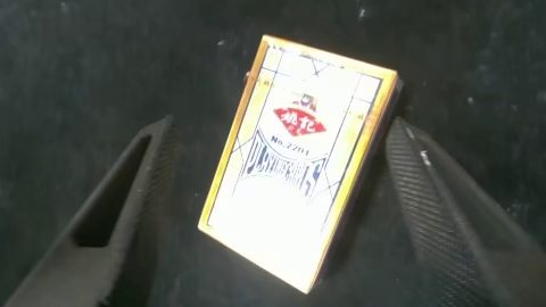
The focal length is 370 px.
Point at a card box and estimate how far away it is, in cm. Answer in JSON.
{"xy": [298, 179], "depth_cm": 15.6}
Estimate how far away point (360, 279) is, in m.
0.16
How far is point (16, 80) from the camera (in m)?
0.28
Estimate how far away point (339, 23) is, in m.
0.17
